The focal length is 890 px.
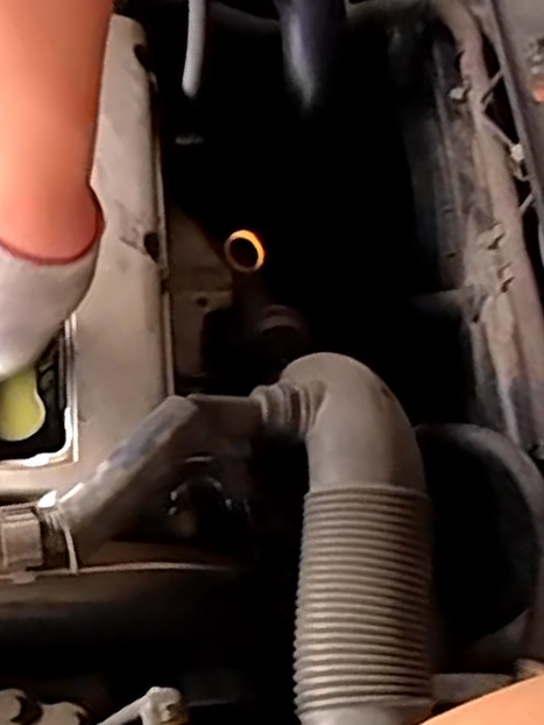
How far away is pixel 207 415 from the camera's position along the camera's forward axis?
524mm

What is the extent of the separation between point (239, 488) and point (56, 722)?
0.682ft

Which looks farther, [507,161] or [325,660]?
[507,161]

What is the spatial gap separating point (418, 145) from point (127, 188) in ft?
1.086

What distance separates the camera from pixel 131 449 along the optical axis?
499 millimetres

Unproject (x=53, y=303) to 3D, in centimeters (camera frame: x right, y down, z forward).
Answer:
(-11.7, -3.1, 47.5)

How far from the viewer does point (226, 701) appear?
641mm

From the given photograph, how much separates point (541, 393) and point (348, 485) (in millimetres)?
236

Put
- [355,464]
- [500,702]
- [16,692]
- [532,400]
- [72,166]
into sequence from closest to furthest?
[500,702], [72,166], [355,464], [16,692], [532,400]

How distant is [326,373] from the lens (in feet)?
1.898

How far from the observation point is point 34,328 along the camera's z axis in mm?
477

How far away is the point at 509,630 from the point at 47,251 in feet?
1.424

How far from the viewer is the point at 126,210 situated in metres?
0.622

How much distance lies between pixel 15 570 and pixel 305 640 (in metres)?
0.163

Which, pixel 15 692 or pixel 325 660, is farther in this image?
pixel 15 692

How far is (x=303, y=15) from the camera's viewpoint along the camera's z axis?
2.512 ft

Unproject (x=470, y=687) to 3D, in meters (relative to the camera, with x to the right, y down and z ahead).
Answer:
(0.148, 0.244, 0.662)

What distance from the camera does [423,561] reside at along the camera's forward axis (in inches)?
19.49

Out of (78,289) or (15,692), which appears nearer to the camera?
(78,289)

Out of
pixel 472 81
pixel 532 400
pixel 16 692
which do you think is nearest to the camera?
pixel 16 692

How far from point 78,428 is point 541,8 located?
0.462 meters

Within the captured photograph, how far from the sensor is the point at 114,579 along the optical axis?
1.618 ft

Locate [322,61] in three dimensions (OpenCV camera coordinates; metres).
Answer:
(0.041, -0.258, 0.807)
